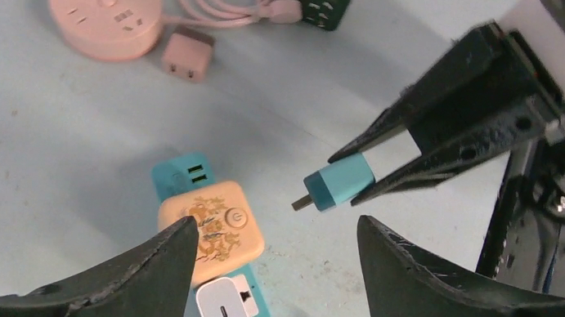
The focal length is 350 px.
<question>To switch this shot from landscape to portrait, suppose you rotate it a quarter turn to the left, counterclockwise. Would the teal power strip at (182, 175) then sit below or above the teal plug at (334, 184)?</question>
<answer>below</answer>
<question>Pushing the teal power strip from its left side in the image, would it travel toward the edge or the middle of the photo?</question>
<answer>the middle</answer>
